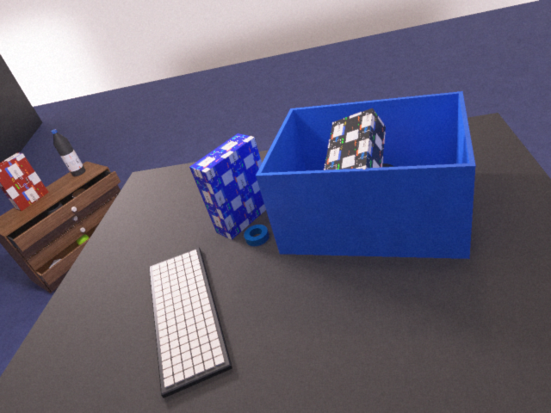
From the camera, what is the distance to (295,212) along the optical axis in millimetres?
868

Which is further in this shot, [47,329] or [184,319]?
[47,329]

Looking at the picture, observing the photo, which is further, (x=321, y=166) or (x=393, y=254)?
(x=321, y=166)

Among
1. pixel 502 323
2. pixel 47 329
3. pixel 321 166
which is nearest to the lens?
pixel 502 323

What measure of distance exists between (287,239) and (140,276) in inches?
14.90

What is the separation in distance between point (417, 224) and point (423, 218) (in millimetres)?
21

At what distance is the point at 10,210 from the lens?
2499 mm

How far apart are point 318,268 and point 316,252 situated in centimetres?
4.4

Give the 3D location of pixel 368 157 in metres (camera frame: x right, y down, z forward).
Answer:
(0.174, -0.093, 0.782)

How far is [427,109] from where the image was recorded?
0.958 m

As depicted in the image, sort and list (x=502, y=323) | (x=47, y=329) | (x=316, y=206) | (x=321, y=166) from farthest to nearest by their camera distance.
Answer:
(x=321, y=166), (x=47, y=329), (x=316, y=206), (x=502, y=323)

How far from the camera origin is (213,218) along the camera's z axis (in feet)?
3.415

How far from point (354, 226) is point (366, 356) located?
10.15 inches

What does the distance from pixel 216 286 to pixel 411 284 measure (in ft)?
1.361

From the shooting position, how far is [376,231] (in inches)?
33.20

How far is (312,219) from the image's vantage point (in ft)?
2.852

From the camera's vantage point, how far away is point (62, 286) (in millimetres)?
1049

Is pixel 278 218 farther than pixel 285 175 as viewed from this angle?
Yes

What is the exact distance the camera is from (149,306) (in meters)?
0.923

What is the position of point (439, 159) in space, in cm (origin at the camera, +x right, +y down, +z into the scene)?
(40.6, -11.6, 102.8)

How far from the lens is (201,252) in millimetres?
1015

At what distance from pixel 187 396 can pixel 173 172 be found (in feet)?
2.732

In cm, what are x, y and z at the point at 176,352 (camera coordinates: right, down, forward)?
(-18.6, 27.6, 78.6)
